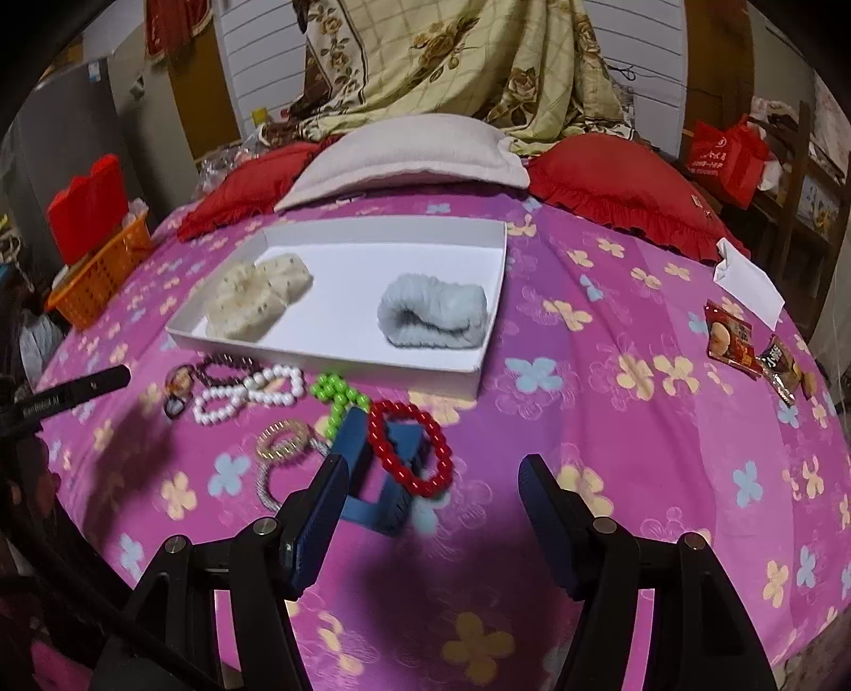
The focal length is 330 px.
If the image is covered over from the bottom upward, is the blue plastic block seen at (385,516) hidden before the pale blue fuzzy scrunchie?
yes
Suppose the gripper picks items starting from the bottom of the frame and working up. Which of the pale blue fuzzy scrunchie or the blue plastic block seen at (385,516) does it pick second?
the pale blue fuzzy scrunchie
Does the pale blue fuzzy scrunchie fail to be farther from the camera than the blue plastic block seen at (385,516)?
no
